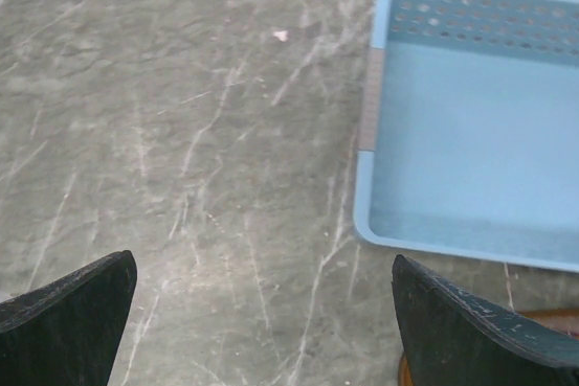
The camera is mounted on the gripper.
Q1. Going 5 inches along the direction the fingers point: short of the perforated blue plastic basket at (544,96) still? Yes or no?
A1. yes

Q2. Sideways adjustment for the perforated blue plastic basket at (544,96)?
A2. right 9.8 inches

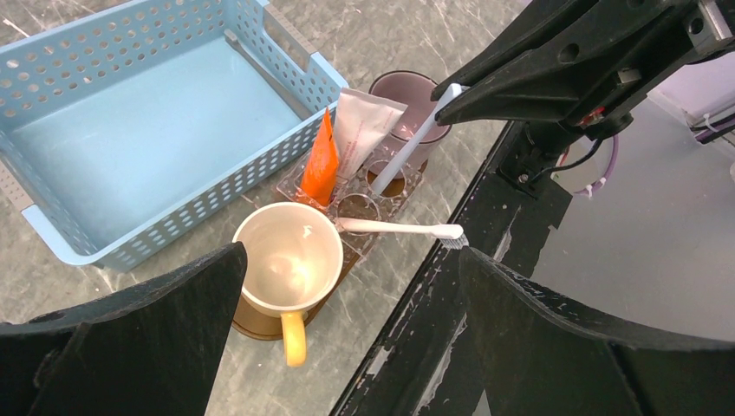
Q3. Going 5 inches along the direction the fingers point: short of the perforated blue plastic basket at (149,126) still? Yes or no?
A3. yes

Q4. Sideways adjustment for the perforated blue plastic basket at (149,126)?
A4. left 9.3 inches

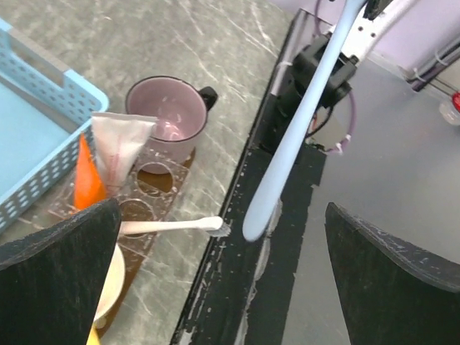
Q5. Going 4 inches along the direction the fingers point: short of the purple mug at (162,97) still? Yes or no?
A5. yes

Q6. Sideways adjustment for the purple mug at (162,97)?
A6. left 3.3 inches

